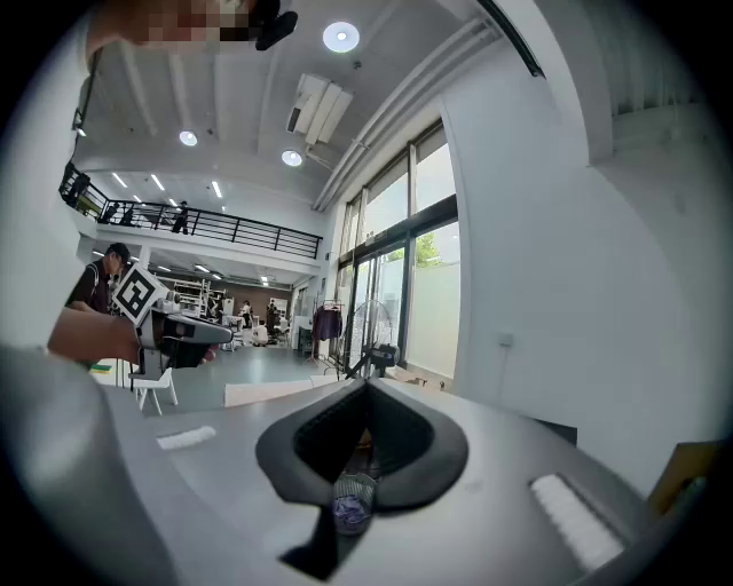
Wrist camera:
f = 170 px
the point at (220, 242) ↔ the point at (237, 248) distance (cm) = 52.5
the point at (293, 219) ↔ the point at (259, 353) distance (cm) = 380.0
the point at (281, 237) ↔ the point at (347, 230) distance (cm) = 192.2
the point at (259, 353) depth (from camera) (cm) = 371.9
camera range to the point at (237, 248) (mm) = 3939
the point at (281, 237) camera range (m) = 4.532
